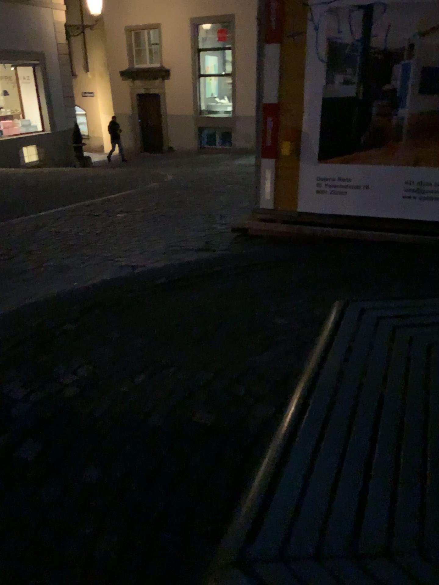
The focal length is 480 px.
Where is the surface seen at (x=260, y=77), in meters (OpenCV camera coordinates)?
(0.40, -1.96, 4.52)

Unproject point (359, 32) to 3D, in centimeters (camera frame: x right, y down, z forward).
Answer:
(120, -217, 410)

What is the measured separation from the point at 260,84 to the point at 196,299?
2.41m

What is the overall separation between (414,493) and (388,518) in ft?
0.41

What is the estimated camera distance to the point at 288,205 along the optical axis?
4895 mm

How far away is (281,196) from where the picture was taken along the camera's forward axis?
496 centimetres

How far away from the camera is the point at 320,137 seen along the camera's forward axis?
450 cm

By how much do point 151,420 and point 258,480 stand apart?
3.12 ft

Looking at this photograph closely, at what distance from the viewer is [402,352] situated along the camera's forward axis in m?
1.78

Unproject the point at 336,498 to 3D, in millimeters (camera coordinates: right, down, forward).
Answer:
(293, 528, 1194)

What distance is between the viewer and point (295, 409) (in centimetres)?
147

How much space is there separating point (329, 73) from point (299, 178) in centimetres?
96

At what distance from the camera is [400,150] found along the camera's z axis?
14.0 ft

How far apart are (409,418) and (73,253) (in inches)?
154

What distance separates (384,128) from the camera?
14.0 feet

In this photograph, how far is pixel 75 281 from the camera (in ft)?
13.2

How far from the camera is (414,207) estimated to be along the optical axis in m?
4.38
